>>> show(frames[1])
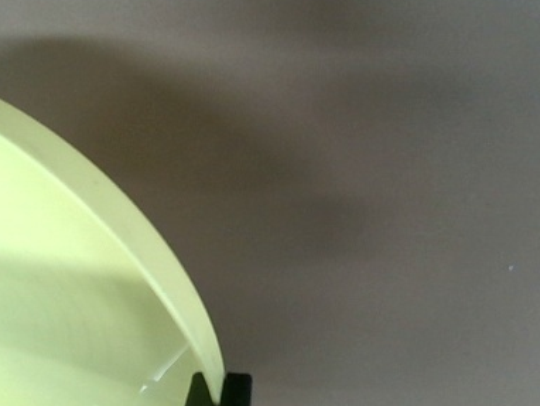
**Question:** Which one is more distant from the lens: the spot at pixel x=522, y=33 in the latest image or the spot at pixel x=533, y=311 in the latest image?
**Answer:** The spot at pixel x=533, y=311 in the latest image

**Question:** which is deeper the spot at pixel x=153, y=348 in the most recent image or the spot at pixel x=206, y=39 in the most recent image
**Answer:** The spot at pixel x=206, y=39 in the most recent image

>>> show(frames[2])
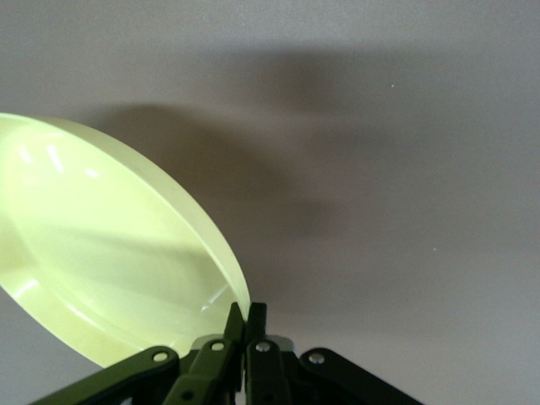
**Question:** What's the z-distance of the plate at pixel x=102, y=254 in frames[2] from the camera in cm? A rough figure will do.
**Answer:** About 17 centimetres

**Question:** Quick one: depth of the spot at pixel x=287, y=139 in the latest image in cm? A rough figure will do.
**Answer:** About 22 centimetres

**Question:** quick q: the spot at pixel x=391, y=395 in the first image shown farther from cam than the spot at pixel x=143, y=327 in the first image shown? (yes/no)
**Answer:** Yes

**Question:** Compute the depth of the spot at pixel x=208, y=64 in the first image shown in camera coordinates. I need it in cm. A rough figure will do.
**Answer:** About 22 centimetres

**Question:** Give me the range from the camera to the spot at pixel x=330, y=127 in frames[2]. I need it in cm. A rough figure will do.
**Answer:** About 22 centimetres

